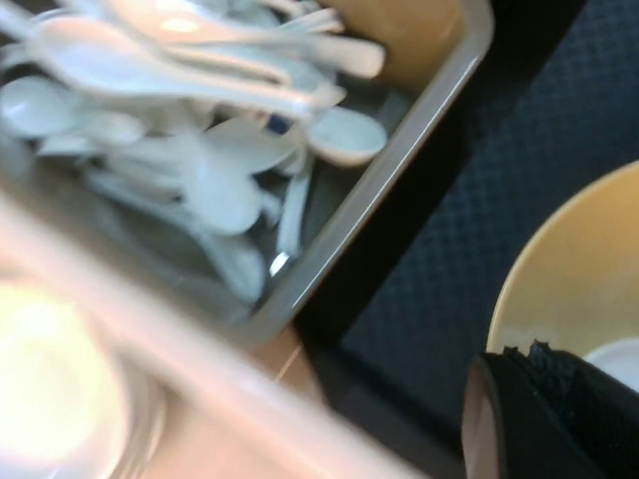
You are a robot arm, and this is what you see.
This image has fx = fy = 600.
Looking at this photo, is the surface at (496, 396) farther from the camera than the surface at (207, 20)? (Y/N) N
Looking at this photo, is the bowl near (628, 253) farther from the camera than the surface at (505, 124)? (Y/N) N
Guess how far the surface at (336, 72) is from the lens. 372 mm
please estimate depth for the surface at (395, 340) 362 mm
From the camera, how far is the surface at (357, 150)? 338 mm
